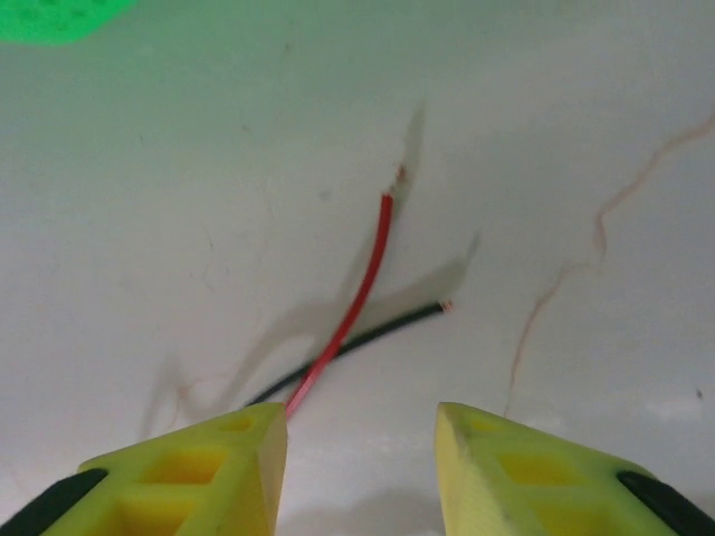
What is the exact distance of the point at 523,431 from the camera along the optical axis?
0.251 ft

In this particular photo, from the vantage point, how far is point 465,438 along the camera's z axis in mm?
74

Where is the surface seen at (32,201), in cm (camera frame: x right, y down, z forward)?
(-11.7, -2.4, 15.8)

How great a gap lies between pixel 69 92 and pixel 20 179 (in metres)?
0.040

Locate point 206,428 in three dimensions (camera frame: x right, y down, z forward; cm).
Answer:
(-2.6, 2.8, 7.8)

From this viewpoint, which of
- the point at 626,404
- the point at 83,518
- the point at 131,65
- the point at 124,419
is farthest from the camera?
the point at 124,419

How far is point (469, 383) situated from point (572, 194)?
0.057 m

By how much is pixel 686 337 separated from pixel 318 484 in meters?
0.114

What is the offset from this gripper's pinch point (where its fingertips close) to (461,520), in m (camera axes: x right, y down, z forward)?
(0.017, 0.009, -0.020)

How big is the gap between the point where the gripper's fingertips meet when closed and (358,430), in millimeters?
45

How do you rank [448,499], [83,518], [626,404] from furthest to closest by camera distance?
1. [626,404]
2. [448,499]
3. [83,518]

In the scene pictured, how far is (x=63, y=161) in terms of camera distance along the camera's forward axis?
0.150 metres

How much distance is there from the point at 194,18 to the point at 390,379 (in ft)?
0.390

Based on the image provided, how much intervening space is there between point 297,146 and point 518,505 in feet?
0.330

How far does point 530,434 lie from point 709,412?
0.064 m

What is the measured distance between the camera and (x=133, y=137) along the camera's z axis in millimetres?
139

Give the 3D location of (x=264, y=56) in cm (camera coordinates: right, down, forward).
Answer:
(-2.5, -5.9, 12.1)

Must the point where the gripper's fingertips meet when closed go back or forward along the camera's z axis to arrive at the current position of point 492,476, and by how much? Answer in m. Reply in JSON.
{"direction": "back", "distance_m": 0.030}

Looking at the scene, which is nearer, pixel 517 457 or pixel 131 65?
pixel 517 457

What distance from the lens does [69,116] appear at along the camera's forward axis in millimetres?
145

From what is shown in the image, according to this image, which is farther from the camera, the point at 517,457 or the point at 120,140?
the point at 120,140

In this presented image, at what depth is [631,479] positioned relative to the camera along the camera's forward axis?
6.2cm

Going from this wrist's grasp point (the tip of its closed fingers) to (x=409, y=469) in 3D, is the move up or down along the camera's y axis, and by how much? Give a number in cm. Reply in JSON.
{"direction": "down", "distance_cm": 2.8}

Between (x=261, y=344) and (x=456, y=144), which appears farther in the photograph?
(x=261, y=344)

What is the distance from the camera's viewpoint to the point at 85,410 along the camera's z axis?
0.170 metres

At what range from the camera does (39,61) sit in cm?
14.5

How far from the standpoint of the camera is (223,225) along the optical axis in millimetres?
136
